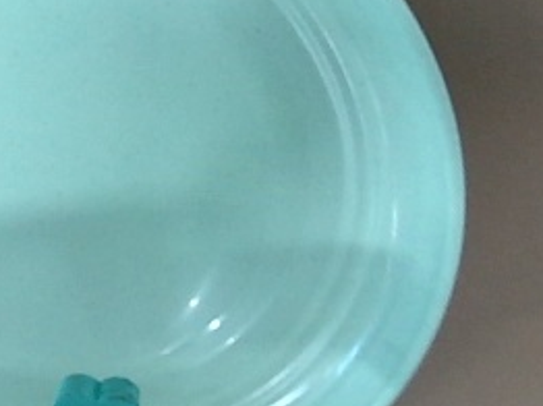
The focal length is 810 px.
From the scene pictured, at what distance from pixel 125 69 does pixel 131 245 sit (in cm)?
4.7

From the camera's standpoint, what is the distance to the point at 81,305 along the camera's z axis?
0.679 ft

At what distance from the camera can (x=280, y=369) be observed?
214 millimetres

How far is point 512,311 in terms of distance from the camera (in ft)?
0.736

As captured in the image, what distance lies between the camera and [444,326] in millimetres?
226

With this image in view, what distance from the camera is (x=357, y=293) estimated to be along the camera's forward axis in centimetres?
20.0

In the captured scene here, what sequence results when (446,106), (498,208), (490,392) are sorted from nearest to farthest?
(446,106) < (498,208) < (490,392)

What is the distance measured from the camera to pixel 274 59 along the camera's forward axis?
0.578 ft

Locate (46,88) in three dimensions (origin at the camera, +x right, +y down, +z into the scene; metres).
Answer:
(-0.051, -0.026, 0.176)

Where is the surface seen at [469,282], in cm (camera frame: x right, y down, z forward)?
(5.0, 2.0, 21.9)

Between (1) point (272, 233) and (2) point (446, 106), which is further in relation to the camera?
(1) point (272, 233)

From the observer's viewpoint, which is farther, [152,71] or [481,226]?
[481,226]

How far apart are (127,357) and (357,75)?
0.099 metres

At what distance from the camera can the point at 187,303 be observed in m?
0.208

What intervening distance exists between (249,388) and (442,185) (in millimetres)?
80

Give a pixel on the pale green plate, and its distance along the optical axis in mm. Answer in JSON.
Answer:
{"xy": [9, 92], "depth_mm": 176}

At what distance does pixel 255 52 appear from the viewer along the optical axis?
6.90 inches

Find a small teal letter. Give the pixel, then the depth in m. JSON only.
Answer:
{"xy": [96, 402], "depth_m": 0.153}

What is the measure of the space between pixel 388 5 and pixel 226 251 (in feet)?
0.251
